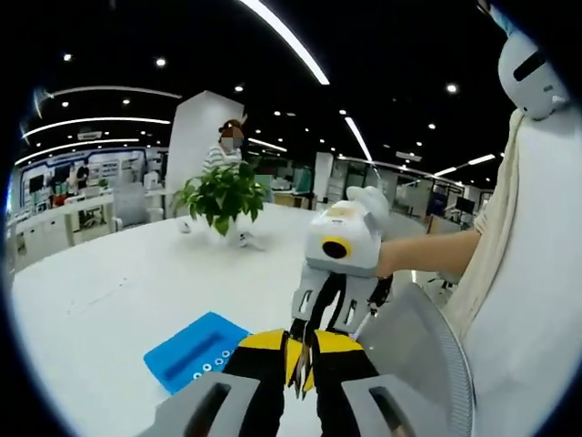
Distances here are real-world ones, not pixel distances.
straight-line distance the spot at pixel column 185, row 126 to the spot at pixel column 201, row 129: 481 mm
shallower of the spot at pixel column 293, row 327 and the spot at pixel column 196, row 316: the spot at pixel column 293, row 327
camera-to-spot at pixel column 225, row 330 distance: 301 mm
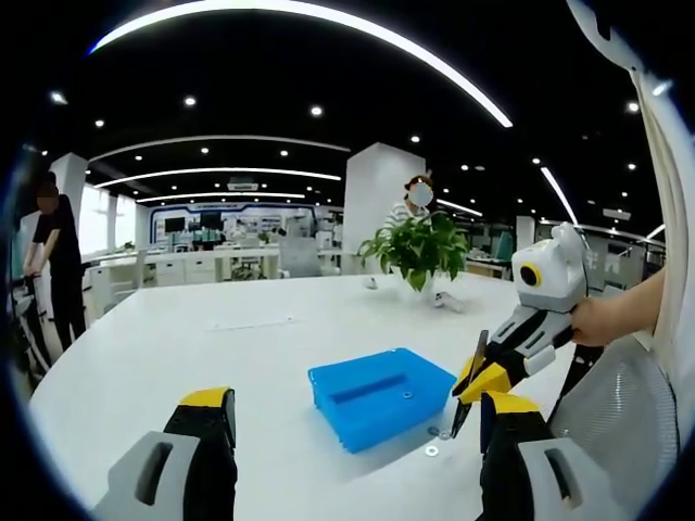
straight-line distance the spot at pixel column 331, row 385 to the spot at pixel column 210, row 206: 5772 mm
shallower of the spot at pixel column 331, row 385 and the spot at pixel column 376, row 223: the spot at pixel column 331, row 385
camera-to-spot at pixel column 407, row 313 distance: 710 mm
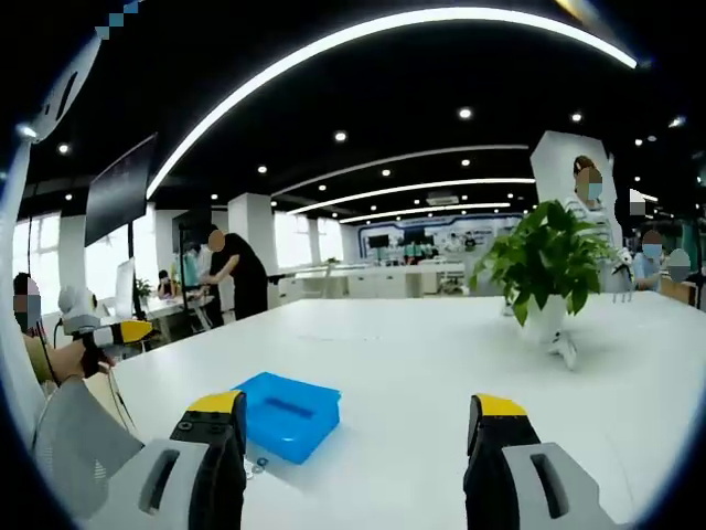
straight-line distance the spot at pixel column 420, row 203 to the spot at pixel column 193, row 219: 4618 mm
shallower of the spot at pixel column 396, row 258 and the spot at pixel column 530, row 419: the spot at pixel column 530, row 419
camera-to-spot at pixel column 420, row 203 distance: 4992 mm
